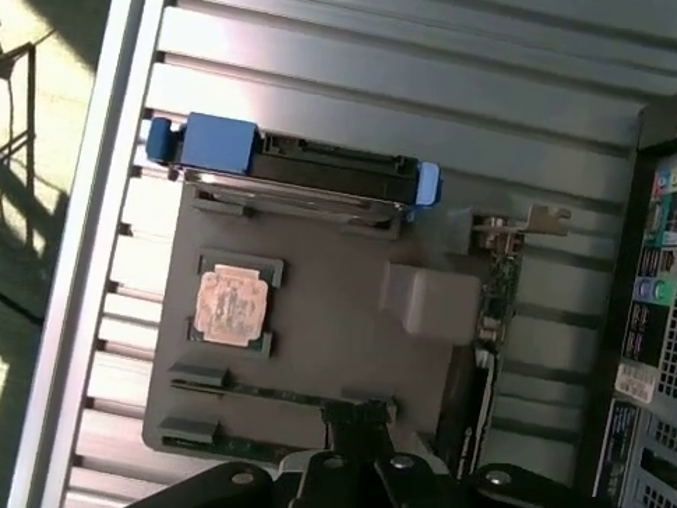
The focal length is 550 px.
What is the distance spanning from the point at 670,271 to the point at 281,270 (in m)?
0.233

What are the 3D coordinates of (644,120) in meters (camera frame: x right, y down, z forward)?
(0.199, -0.087, 0.359)

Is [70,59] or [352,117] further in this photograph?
[70,59]

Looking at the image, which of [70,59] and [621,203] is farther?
[70,59]

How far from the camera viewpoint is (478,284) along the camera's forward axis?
0.753 feet

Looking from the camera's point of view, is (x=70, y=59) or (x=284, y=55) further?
(x=70, y=59)

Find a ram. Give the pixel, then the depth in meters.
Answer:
(272, 391), 0.354 meters

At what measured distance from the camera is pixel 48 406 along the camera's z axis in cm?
36.3

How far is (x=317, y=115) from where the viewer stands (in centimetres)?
36.7

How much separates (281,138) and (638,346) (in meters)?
0.266

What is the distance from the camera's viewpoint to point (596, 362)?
1.206 ft

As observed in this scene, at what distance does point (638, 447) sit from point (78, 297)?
14.85 inches

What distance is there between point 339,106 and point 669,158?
0.213 m

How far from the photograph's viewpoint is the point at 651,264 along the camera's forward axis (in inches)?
13.74

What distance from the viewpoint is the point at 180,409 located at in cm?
35.8

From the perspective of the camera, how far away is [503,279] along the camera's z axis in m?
0.308

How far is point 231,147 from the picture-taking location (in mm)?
209

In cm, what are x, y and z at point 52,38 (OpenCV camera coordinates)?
(-62.3, -46.9, 115.1)
